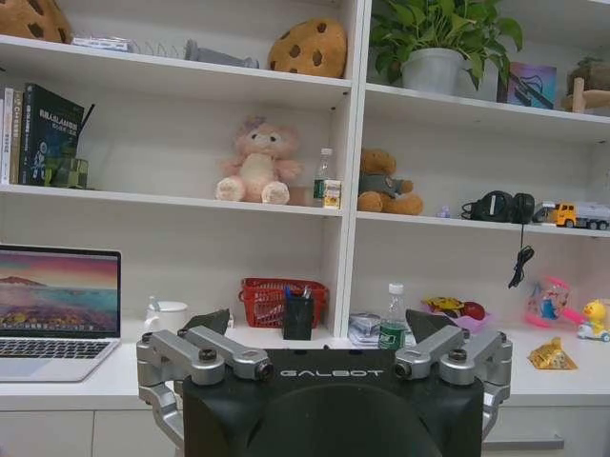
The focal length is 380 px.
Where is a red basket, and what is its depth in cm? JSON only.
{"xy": [263, 295], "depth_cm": 102.6}
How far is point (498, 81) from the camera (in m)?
1.299
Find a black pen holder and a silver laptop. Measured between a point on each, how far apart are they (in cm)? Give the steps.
Black pen holder: at (299, 308), depth ≈ 95.7 cm
Silver laptop: at (60, 294), depth ≈ 80.2 cm
Difference in the image plane ≈ 52.0 cm
Depth difference = 95.7 - 80.2 = 15.5 cm
Straight-line distance = sqrt(difference in the image plane^2 + depth difference^2) = sqrt(52.0^2 + 15.5^2) = 54.3 cm
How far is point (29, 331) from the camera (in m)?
0.806
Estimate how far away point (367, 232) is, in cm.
125.9
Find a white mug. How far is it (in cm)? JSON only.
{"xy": [172, 318], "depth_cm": 80.4}
